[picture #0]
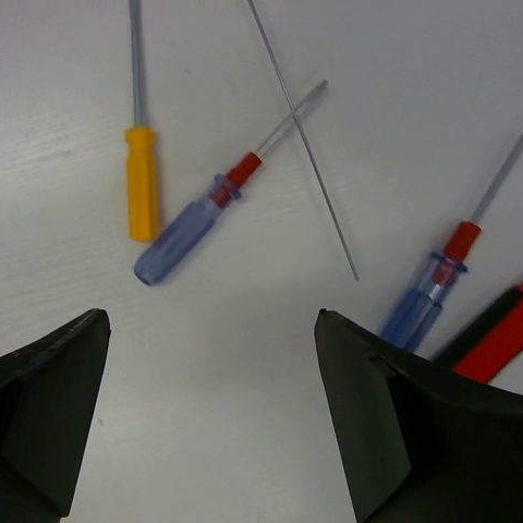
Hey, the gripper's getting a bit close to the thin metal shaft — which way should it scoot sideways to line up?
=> right
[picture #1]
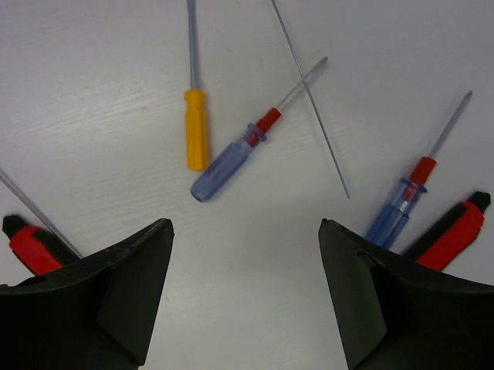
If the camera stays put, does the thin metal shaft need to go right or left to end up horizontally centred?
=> left
